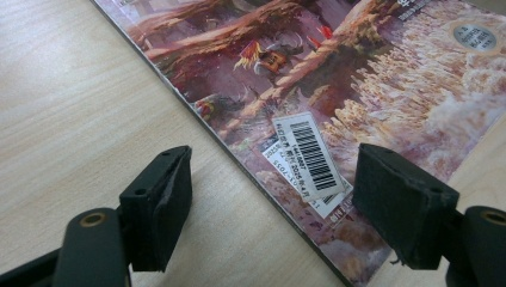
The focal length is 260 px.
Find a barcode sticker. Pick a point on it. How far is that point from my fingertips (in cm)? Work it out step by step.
Where the fingertips would meet: at (275, 160), depth ≈ 11.4 cm
Barcode sticker: at (319, 182), depth ≈ 10.5 cm
Ahead = object depth - fingertip depth = 10.5 - 11.4 = -0.9 cm
Right of the fingertips ≈ 1.7 cm
Down from the fingertips ≈ 0.8 cm
Straight-line distance = sqrt(ahead^2 + right^2 + down^2) = sqrt((-0.9)^2 + 1.7^2 + 0.8^2) = 2.1 cm
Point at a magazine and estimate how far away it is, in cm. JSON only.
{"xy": [306, 78], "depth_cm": 13.1}
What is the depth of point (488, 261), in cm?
4.8
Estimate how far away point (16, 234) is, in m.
0.095
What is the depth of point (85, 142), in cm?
11.4
